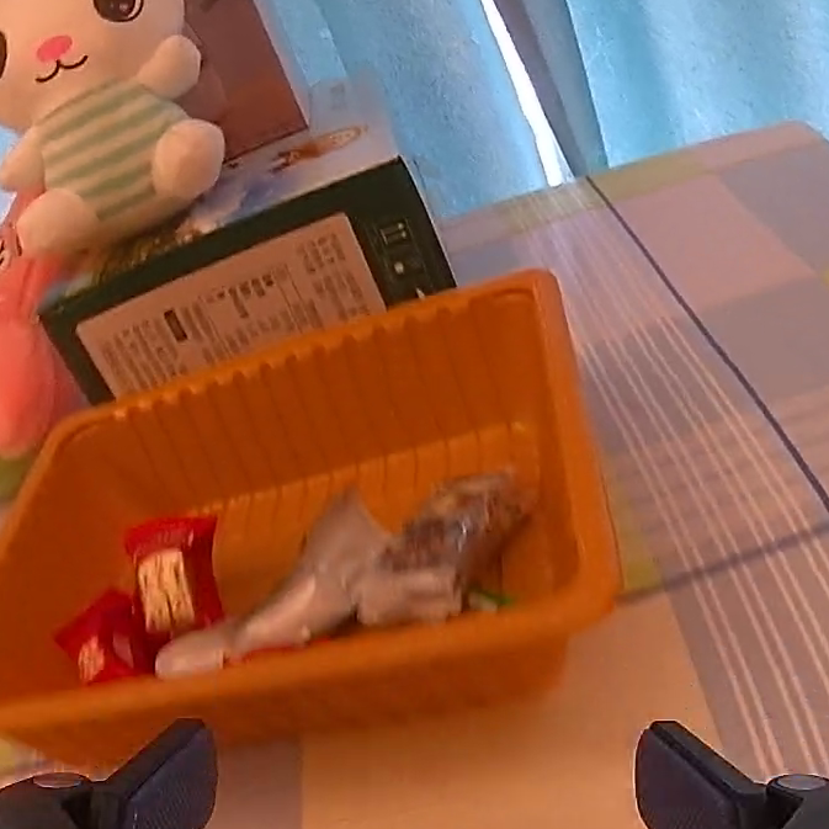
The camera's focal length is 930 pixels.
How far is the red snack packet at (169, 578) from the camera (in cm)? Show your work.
True size ≈ 3.5 cm
Edge pixels: (134, 586), (214, 569)
Size in the image = √((214 − 134)² + (586 − 569)²) = 82 px
Depth = focal length × true size ÷ size in the image = 930 × 3.5 ÷ 82 = 39.7 cm
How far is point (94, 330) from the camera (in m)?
0.44
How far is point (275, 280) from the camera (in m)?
0.43
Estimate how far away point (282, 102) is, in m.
0.50
